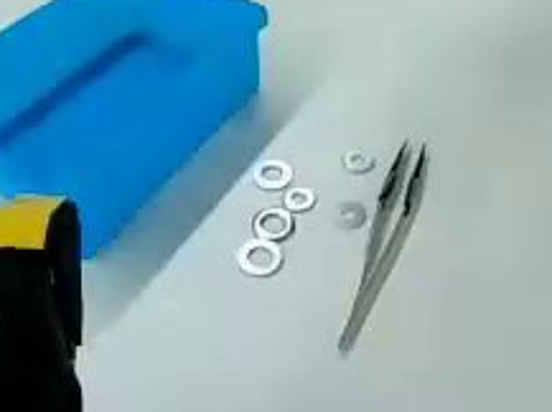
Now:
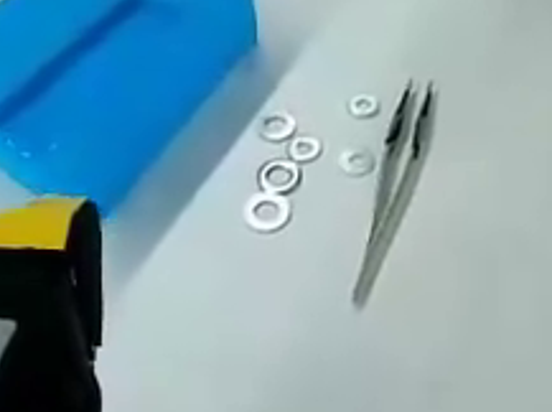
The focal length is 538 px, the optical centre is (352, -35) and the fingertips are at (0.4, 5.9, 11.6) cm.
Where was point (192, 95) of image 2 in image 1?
[192, 138]
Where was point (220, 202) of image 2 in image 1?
[214, 244]
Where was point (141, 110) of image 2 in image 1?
[143, 149]
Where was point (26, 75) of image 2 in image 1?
[28, 100]
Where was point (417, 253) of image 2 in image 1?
[406, 303]
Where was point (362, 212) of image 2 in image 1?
[352, 263]
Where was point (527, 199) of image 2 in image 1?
[514, 261]
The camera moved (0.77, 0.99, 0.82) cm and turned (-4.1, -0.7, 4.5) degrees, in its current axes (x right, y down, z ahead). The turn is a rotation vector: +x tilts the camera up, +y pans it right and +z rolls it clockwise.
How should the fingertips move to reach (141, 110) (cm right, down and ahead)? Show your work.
Same point in image 1: (143, 149)
Lens distortion: significant, but it mostly cancels in the depth
With the camera's turn undone = (143, 149) rotated by (4.1, 0.7, -4.5) degrees = (168, 121)
Parallax in x = 168 - 141 = 27 px
Pixels from centre = 168 - 352 = -184 px
Depth = (focal length · move right - pixels from centre · move ahead) / parallax = (538 · 0.77 - (-184) · 0.82) / 27 = (414.26 - (-150.88)) / 27 = 565.14 / 27 = 20.9 cm
Right of the camera ≈ -8.9 cm
Down from the camera ≈ 6.1 cm
Offset = (right, down, depth) - fingertips = (-8.9, 6.1, 20.9) - (0.4, 5.9, 11.6) = (-9.3, 0.2, 9.3) cm
Would the fingertips close on that exact spot? no
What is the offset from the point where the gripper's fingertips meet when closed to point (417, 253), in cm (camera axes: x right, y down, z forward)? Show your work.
Same point in image 1: (406, 303)
Lens distortion: too large to triangulate
Depth ≈ 18.6 cm
Right of the camera ≈ 2.5 cm
Down from the camera ≈ 11.1 cm
Offset = (right, down, depth) - fingertips = (2.5, 11.1, 18.6) - (0.4, 5.9, 11.6) = (2.1, 5.2, 7.0) cm
Would the fingertips close on that exact spot? no
